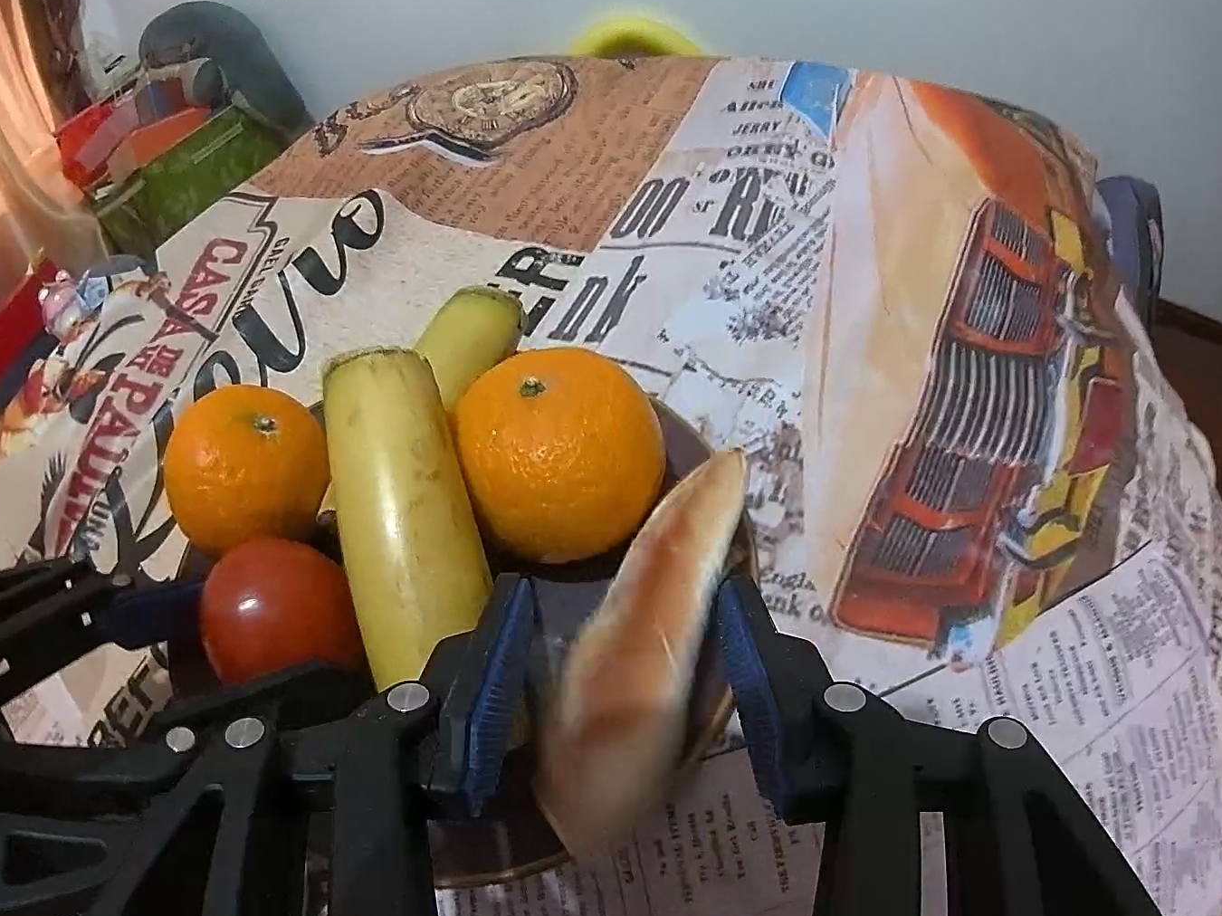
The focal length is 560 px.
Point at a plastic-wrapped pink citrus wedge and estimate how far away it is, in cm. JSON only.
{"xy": [609, 745], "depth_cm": 10.0}
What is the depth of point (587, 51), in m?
0.900
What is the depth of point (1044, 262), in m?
0.214
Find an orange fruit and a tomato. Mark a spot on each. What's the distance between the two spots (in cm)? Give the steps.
Orange fruit: pixel (558, 434), depth ~ 14.5 cm
Tomato: pixel (277, 606), depth ~ 11.7 cm
Difference in the image plane ~ 8.1 cm
Depth difference = 14.5 - 11.7 = 2.8 cm
Distance = sqrt(difference in the image plane**2 + depth difference**2) = sqrt(8.1**2 + 2.8**2) = 8.6 cm
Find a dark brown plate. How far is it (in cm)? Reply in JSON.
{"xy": [513, 844], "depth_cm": 10.2}
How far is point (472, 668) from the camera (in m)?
0.085
